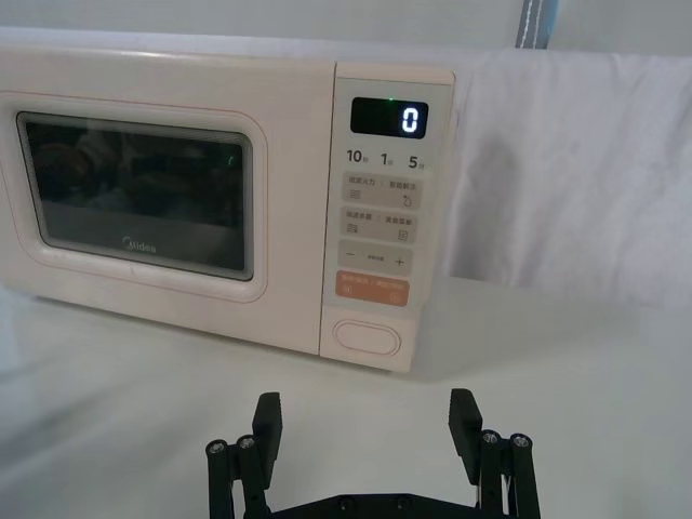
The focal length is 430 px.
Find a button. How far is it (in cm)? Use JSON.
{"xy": [378, 340], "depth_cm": 35.7}
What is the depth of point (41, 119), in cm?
35.8
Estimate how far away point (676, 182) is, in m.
0.57
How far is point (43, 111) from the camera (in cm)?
35.2
